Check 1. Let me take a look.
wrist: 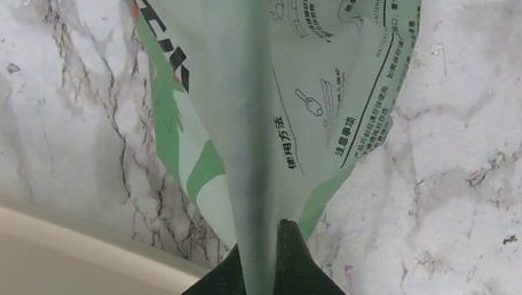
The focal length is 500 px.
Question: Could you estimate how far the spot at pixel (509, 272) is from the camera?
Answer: It's about 0.310 m away.

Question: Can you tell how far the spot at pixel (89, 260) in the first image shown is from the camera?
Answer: 0.233 m, roughly.

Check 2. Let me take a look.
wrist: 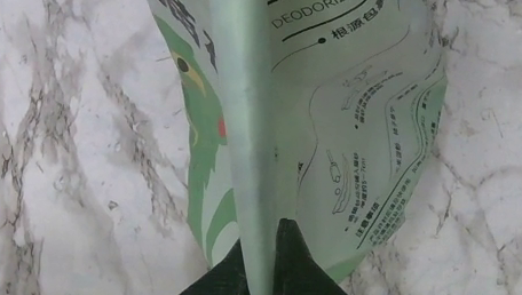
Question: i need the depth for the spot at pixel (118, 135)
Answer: Close to 0.359 m.

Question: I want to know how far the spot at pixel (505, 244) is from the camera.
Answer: Roughly 0.288 m.

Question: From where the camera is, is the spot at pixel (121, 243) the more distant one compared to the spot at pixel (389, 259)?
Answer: yes

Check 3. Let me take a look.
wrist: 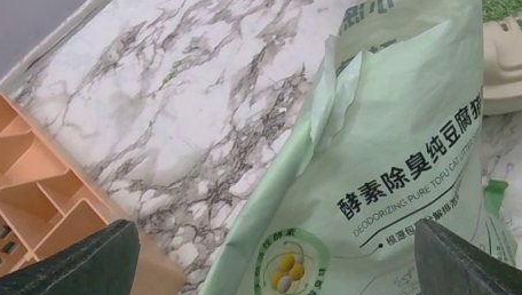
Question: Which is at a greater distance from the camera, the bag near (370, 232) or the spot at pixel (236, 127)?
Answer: That would be the spot at pixel (236, 127).

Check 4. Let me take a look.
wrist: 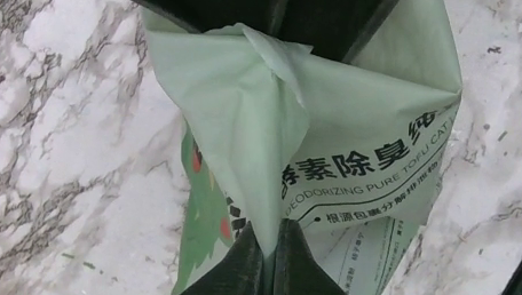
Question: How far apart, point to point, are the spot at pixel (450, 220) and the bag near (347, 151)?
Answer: Roughly 0.218 m.

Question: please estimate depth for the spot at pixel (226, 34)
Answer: Around 0.133 m.

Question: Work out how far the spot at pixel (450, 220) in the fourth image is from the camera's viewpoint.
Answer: 0.336 m or so.

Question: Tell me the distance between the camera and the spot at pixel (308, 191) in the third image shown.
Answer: The camera is 0.233 m from the spot at pixel (308, 191) in the third image shown.

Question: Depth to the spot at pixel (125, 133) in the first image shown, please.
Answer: The spot at pixel (125, 133) in the first image shown sits about 0.314 m away.

